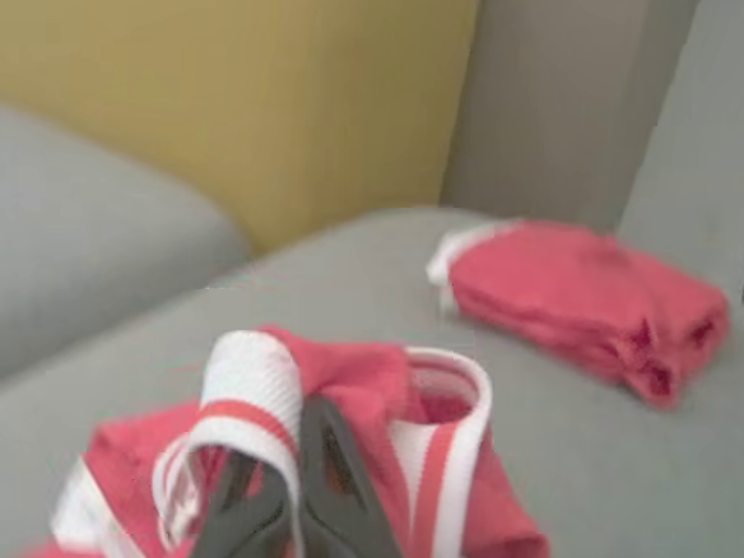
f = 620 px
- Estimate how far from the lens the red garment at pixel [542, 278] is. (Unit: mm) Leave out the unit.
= 398
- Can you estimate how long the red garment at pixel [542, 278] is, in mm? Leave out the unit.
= 182
